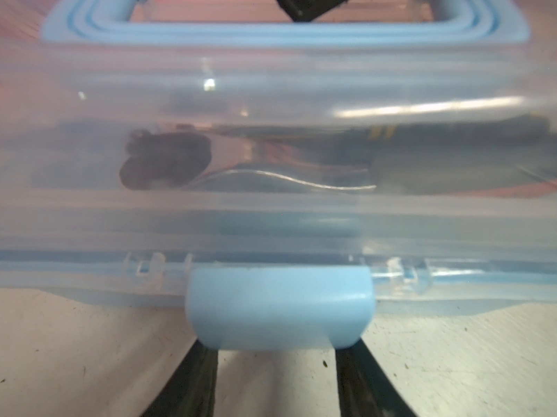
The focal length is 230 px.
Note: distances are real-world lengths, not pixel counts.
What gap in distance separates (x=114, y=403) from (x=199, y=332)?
9.9cm

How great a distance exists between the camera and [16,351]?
0.12 meters

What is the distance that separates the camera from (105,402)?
11.5cm

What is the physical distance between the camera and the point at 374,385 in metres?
0.06

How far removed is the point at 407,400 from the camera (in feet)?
0.38

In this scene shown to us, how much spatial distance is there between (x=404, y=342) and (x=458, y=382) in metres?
0.03

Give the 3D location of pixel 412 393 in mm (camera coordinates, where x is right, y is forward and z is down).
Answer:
(66, 118, 85)

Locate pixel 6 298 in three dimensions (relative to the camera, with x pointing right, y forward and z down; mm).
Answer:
(-166, 138, 51)

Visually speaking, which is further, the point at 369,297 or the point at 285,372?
the point at 285,372

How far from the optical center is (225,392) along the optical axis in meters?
0.07

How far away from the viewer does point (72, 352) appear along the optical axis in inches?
4.94

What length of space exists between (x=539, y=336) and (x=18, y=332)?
0.946 ft

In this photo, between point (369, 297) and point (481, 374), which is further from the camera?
point (481, 374)

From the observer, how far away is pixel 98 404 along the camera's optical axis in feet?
0.38

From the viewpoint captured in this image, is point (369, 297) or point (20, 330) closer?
point (369, 297)

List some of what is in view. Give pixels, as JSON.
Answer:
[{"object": "blue latch", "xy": [277, 310]}]

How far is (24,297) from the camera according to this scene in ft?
0.46

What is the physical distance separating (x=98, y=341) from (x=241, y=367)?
8.1 centimetres
